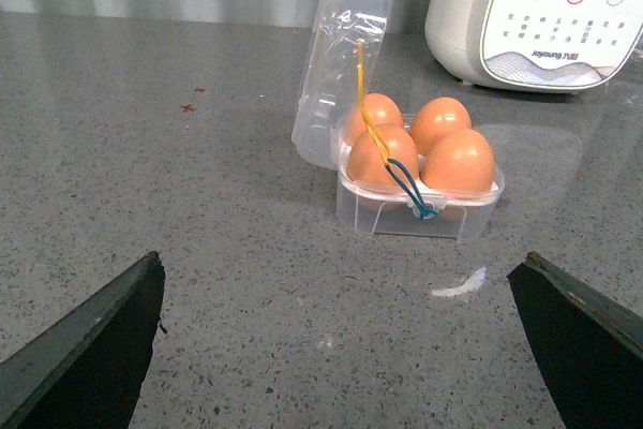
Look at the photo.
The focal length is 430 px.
### What is the projected distance from the fingertips to the egg at [444, 115] along the approach direction? Measure in meters. No need to be exact. Answer in JSON.
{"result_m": 0.19}

### By how much, and which way, is the egg at [444, 115] off to the side of the gripper? Measure in meters. No need to be exact. Answer in JSON. Use signs: + is right.
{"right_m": 0.09}

